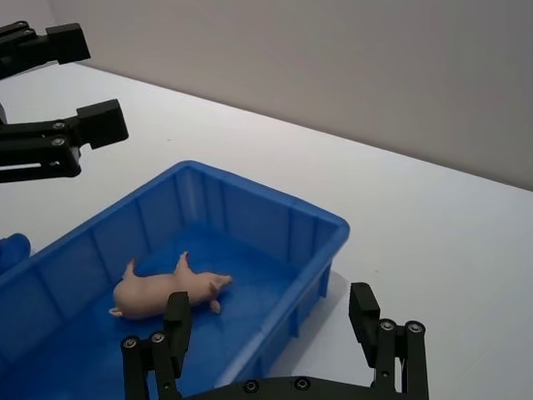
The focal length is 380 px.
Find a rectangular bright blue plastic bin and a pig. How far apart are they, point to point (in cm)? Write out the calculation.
Rectangular bright blue plastic bin: at (38, 360), depth ≈ 28.0 cm
Pig: at (141, 296), depth ≈ 29.5 cm
Difference across the image ≈ 8.4 cm
Depth difference = 29.5 - 28.0 = 1.5 cm
Total distance = sqrt(difference across the image^2 + depth difference^2) = sqrt(8.4^2 + 1.5^2) = 8.5 cm
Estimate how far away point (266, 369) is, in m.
0.270
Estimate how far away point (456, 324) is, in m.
0.307
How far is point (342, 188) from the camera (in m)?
0.459
